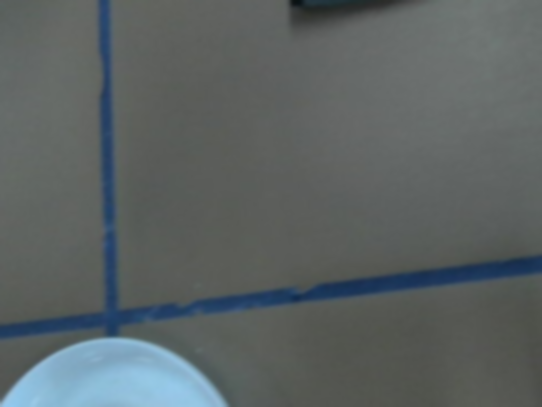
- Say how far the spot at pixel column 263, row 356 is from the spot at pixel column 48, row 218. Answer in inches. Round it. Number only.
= 7
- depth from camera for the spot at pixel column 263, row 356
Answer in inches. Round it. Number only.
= 13
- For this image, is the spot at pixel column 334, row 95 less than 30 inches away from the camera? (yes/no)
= yes
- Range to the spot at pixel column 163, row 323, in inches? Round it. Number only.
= 14
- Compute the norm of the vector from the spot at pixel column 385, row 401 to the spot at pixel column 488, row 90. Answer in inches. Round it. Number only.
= 8
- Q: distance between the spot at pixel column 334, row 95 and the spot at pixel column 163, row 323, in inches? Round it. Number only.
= 8
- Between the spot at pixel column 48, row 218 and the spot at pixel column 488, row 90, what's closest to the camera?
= spot at pixel column 488, row 90
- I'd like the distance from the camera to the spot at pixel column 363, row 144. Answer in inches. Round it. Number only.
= 13
